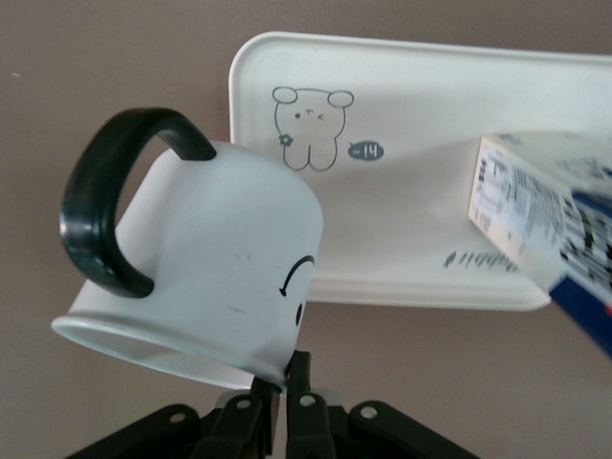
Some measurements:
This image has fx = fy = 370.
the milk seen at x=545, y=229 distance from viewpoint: 228 millimeters.
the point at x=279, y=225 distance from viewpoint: 142 millimeters.
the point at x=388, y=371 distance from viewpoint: 404 millimeters.
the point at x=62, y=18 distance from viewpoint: 247 millimeters.
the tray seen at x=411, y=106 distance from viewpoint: 274 millimeters.
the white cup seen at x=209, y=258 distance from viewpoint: 124 millimeters.
